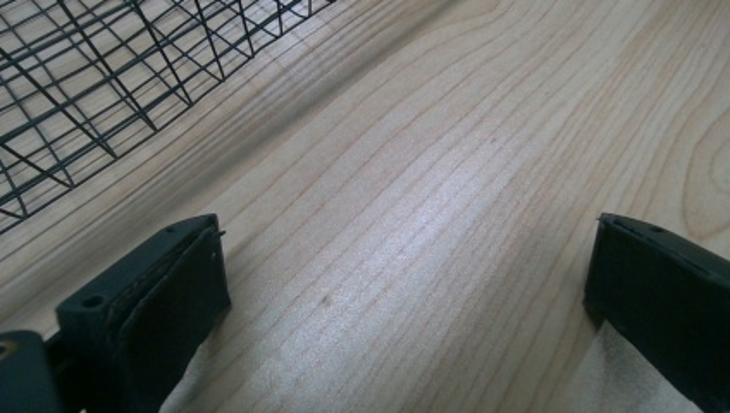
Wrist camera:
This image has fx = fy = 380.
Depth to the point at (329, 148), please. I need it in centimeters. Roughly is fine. 12 centimeters.
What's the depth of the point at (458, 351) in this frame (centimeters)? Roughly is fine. 9 centimeters.
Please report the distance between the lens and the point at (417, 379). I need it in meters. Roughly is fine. 0.09 meters.
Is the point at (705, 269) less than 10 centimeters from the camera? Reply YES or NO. YES.
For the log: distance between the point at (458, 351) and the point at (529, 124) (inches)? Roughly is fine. 3 inches.
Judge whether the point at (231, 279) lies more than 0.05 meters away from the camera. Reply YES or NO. YES.
